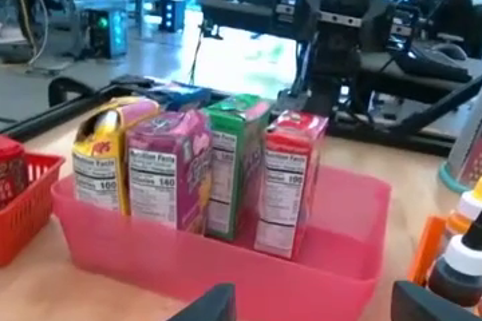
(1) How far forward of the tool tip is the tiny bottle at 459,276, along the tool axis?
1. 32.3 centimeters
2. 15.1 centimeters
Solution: 2.
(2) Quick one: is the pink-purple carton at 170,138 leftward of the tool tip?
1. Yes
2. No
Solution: 1.
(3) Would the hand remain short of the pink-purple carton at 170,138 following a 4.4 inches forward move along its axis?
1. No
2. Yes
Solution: 2.
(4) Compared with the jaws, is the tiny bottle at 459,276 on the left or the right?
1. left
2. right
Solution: 2.
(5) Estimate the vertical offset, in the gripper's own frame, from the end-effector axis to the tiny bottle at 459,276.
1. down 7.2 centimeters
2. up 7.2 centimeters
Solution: 1.
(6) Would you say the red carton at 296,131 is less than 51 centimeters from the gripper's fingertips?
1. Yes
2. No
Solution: 1.
